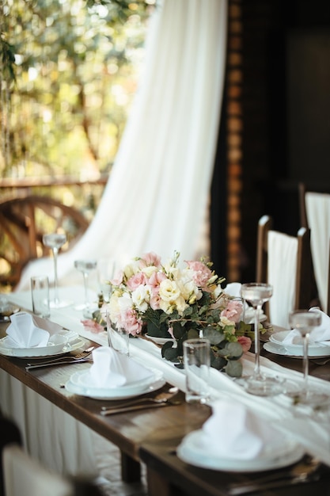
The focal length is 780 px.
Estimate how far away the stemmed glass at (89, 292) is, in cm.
272.5
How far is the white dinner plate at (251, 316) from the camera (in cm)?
245.7
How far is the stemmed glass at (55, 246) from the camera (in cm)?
295.7
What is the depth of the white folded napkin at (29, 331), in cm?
214.3
